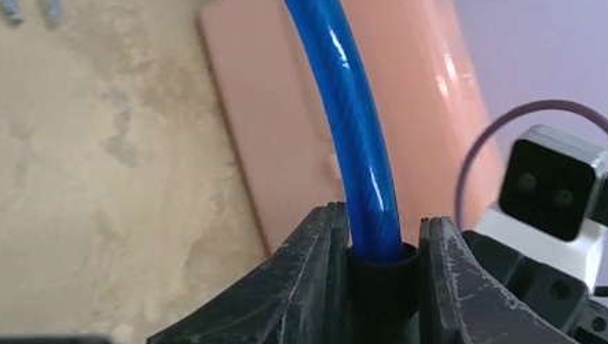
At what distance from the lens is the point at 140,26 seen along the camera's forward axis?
49.5cm

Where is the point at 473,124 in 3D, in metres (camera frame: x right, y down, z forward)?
(0.159, -0.044, 0.537)

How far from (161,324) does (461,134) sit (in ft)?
0.887

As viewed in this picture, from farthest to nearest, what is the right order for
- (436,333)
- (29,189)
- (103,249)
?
(103,249)
(29,189)
(436,333)

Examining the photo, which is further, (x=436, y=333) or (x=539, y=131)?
(x=539, y=131)

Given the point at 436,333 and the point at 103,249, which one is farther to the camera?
the point at 103,249

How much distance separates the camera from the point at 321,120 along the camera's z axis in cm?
50.9

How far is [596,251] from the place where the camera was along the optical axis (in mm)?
255

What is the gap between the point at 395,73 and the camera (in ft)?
1.614

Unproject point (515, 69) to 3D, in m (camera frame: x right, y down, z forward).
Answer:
(0.264, -0.128, 0.703)

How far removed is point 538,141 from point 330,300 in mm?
196

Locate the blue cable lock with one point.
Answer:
(307, 0)

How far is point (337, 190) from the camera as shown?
514 mm

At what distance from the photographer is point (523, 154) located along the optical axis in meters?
0.259

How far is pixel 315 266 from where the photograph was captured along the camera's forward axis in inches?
4.14

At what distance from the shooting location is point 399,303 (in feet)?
0.289

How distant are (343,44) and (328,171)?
1.277ft

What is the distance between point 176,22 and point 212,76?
58 mm
